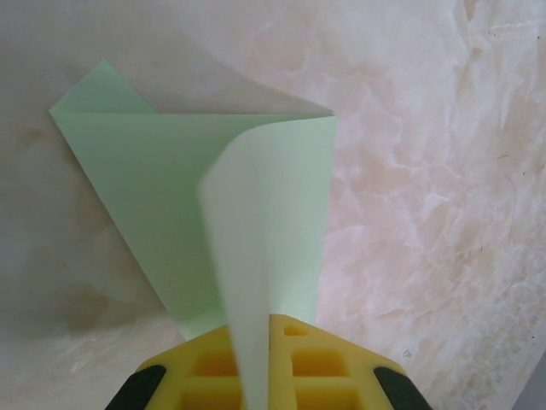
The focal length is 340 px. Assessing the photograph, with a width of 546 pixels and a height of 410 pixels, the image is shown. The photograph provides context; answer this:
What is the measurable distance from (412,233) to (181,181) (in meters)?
0.120

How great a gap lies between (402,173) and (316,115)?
2.19 inches

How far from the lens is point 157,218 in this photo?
0.279 ft

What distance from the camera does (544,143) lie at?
0.693ft

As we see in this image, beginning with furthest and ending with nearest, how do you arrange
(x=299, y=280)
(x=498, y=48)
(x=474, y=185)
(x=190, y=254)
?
(x=474, y=185) > (x=498, y=48) > (x=299, y=280) > (x=190, y=254)

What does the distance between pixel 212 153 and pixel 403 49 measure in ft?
0.257

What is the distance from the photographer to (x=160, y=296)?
3.75 inches

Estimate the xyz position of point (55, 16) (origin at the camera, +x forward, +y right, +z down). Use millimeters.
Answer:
(62, -39, -36)

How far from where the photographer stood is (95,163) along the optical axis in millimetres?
73

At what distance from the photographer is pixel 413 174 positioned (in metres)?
0.144

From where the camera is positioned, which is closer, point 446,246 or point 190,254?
point 190,254

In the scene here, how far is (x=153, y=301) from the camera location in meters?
0.095

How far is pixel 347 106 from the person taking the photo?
10.9cm

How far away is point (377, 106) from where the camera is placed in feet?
0.383

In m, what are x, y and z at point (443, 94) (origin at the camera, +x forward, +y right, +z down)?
(0.136, 0.072, -0.046)

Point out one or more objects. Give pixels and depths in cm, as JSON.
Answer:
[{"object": "table", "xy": [426, 171], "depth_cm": 14.9}]

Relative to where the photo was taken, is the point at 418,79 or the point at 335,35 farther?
the point at 418,79

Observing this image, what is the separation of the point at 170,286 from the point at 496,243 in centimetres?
22.5
